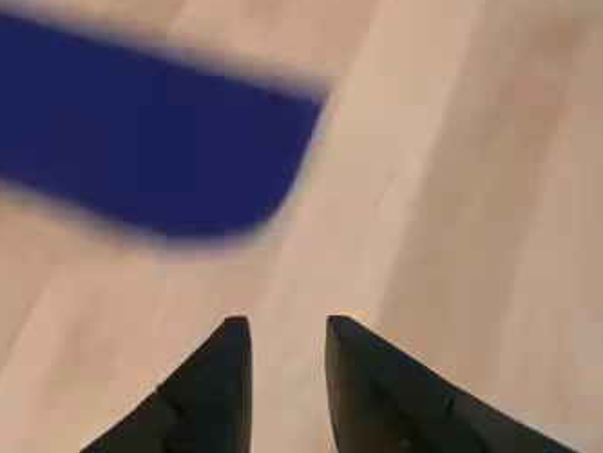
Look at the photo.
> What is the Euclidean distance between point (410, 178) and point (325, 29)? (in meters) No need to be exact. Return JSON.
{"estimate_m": 0.09}
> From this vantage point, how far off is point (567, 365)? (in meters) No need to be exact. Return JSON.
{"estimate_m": 0.24}
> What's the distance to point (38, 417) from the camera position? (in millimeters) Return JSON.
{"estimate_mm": 230}
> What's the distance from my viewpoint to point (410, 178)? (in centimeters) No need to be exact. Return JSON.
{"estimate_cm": 27}
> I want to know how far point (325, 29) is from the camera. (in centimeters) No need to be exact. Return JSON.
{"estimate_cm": 29}
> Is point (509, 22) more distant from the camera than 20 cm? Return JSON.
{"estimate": true}
